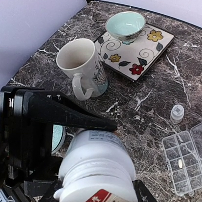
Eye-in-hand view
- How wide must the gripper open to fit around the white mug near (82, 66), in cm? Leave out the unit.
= 8.1
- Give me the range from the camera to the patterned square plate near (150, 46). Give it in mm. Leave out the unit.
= 455
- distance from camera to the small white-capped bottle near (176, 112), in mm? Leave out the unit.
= 314
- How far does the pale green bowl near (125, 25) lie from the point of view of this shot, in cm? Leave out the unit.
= 47.7
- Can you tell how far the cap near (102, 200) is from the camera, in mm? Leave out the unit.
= 67
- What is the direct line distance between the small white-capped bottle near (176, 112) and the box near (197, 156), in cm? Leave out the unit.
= 11.0
